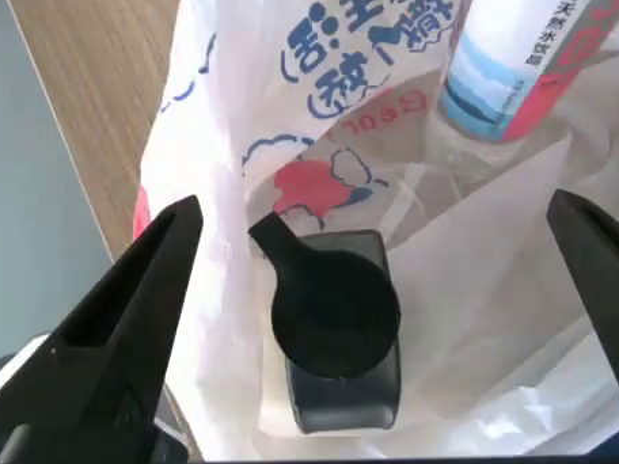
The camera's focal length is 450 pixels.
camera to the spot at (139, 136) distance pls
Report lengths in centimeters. 29.5 cm
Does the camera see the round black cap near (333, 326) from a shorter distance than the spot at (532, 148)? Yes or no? yes
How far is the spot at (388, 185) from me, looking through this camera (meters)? 0.260 m
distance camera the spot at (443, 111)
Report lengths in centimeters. 22.3 cm
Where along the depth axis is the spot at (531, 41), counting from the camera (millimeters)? 149 mm
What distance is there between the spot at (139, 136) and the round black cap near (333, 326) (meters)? 0.250 m
